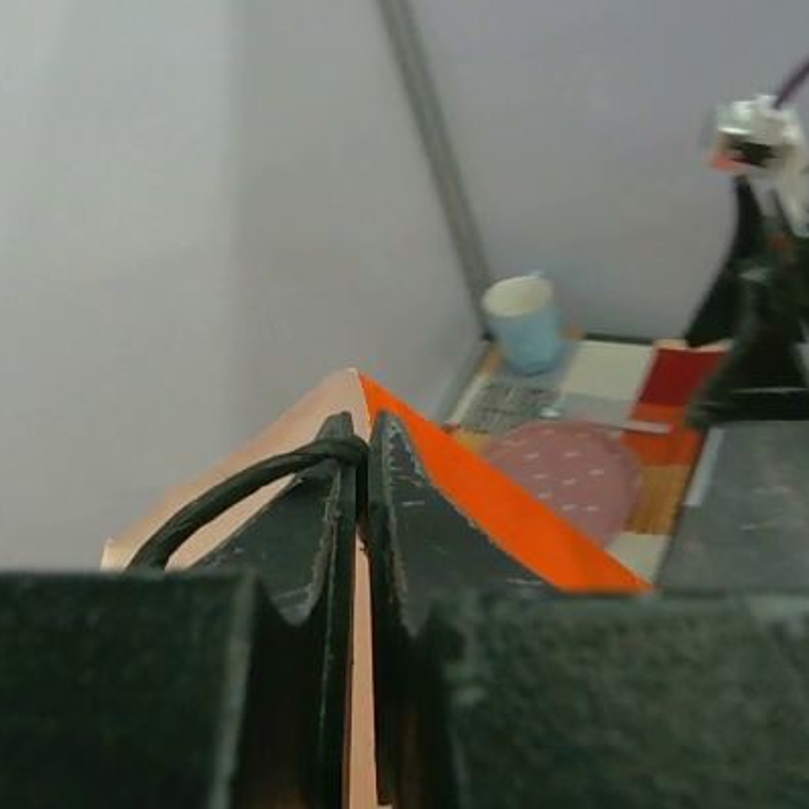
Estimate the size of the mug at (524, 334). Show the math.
Physical size: about 12.7 cm
Edge pixels: (514, 277), (532, 373)
Apparent size = sqrt((532 - 514)^2 + (373 - 277)^2) = 98 px
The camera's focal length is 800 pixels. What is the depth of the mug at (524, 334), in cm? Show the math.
Depth = focal length * physical size / apparent size = 800 * 12.7 / 98 = 103.7 cm
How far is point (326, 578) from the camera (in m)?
0.078
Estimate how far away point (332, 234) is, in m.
0.882
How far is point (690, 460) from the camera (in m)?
0.862
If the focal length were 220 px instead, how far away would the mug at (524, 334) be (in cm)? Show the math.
Depth = focal length * physical size / apparent size = 220 * 12.7 / 98 = 28.5 cm
